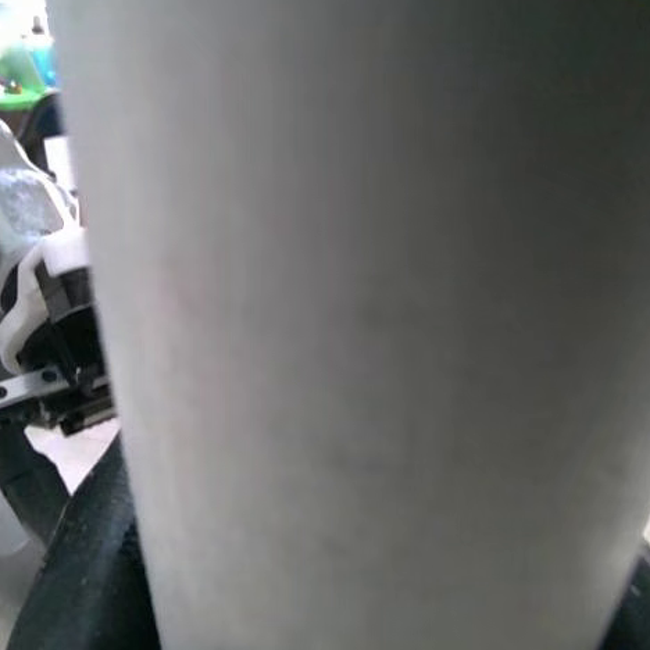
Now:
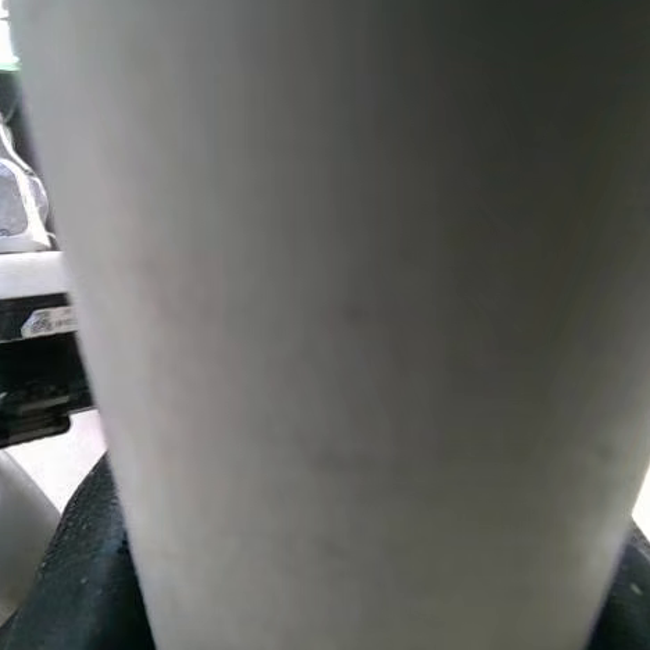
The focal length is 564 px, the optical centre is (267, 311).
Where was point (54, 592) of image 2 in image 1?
on the gripper
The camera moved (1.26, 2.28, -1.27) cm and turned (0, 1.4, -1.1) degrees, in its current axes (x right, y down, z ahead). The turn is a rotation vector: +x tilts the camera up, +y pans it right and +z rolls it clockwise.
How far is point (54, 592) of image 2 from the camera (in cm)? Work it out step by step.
In image 1: it moves with the camera, so can't triangulate
Depth by eye ~ 6.1 cm
